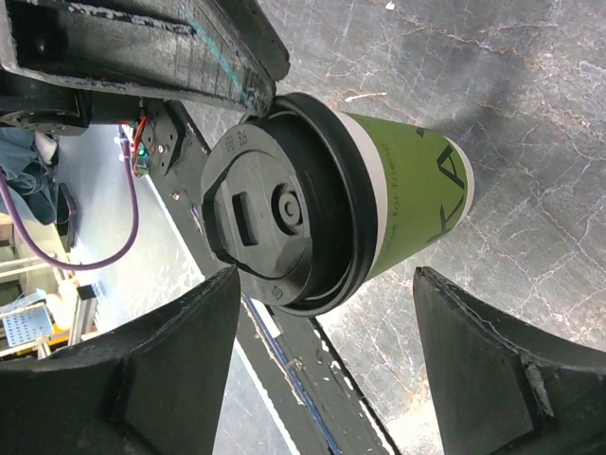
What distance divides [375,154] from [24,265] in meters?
5.597

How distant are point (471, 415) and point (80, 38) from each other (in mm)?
161

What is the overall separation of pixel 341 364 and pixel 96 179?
53.8 cm

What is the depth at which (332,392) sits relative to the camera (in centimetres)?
33.6

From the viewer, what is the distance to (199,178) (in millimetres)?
433

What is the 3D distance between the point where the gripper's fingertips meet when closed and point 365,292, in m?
0.149

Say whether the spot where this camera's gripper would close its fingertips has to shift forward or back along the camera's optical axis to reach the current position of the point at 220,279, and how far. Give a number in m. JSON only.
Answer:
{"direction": "back", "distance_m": 0.021}

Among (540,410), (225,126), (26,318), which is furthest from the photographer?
(26,318)

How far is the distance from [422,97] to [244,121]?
126 mm

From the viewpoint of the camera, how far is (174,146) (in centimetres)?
44.6

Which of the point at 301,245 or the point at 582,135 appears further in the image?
the point at 582,135

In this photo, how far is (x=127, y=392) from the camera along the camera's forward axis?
0.224 feet

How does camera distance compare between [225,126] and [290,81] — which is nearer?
[290,81]

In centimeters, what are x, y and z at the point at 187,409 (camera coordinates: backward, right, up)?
(-9.6, -2.6, -4.2)

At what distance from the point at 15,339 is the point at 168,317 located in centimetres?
397.5

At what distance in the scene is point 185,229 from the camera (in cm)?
47.3

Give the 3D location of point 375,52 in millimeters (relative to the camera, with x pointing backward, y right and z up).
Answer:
(-250, 45, 108)

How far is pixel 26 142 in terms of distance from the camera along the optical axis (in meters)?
0.779

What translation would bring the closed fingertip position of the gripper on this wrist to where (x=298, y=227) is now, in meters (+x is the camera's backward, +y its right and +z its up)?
(0.012, -0.010, 0.017)

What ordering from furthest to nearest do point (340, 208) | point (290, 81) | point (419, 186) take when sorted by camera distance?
point (290, 81), point (419, 186), point (340, 208)

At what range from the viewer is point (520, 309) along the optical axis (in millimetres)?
209

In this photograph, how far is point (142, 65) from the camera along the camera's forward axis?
14.5 cm

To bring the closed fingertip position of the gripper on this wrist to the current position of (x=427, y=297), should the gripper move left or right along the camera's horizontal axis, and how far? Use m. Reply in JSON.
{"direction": "right", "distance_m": 0.030}

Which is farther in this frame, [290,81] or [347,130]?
[290,81]

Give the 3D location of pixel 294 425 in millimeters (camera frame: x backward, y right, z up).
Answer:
(-377, -7, -182)

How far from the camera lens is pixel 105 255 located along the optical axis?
2.317 feet

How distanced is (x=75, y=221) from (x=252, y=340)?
0.572 meters
